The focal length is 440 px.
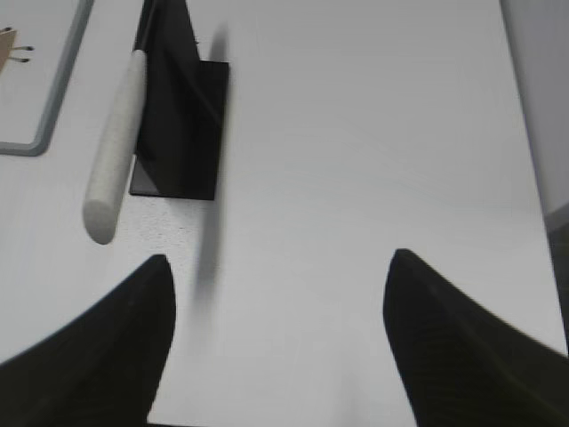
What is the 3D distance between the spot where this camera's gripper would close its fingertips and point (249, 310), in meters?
0.259

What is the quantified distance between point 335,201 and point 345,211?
0.043 feet

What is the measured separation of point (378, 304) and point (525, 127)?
240mm

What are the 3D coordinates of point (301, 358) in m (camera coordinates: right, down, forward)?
(0.013, 0.132, 0.356)

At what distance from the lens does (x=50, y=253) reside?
382 millimetres

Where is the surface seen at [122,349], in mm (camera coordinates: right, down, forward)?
(-31, 29, 84)

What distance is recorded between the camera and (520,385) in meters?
0.063

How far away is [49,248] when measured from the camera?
0.384m

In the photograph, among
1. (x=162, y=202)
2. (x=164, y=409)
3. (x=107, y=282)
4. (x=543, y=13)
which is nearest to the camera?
(x=164, y=409)

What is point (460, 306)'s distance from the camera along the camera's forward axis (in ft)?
0.291

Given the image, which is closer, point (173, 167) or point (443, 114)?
point (173, 167)

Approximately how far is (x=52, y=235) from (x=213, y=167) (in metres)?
0.153

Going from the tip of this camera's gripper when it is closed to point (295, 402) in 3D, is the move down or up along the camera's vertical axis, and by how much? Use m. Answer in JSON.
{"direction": "down", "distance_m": 0.136}

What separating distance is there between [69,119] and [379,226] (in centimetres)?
31.8

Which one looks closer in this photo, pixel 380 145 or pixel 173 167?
pixel 173 167

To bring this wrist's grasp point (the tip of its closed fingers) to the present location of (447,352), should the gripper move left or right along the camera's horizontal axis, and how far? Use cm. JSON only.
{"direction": "right", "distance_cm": 3.1}

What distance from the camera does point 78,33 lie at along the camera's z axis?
46.9cm

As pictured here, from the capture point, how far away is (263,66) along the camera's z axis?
1.521 ft

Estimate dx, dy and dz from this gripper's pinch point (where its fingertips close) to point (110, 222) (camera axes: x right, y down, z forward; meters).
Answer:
(-0.099, -0.011, 0.128)

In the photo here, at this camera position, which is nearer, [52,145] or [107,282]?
[107,282]

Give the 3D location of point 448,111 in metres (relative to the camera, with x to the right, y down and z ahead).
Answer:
(0.165, -0.087, 0.446)

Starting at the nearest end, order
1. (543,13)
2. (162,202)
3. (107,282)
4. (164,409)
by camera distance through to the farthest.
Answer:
(164,409), (107,282), (162,202), (543,13)

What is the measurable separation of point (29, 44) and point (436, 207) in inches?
17.52

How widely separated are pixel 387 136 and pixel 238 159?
0.149m

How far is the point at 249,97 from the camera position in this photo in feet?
1.472

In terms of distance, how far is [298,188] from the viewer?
0.411m

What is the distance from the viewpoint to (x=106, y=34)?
475 mm
